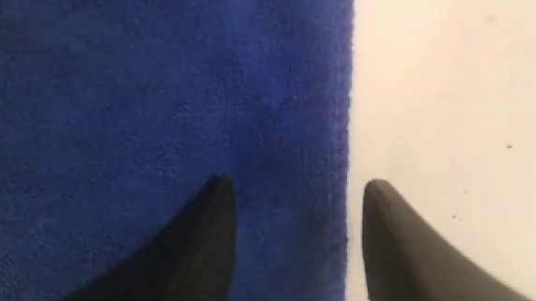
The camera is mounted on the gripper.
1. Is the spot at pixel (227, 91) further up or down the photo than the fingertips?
Up.
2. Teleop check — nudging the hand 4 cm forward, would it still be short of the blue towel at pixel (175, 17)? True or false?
False.
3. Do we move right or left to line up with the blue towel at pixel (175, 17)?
Left!
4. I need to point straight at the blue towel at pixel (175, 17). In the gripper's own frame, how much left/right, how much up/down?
3.0 cm to the left, 4.8 cm up.
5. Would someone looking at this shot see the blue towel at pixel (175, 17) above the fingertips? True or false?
True.
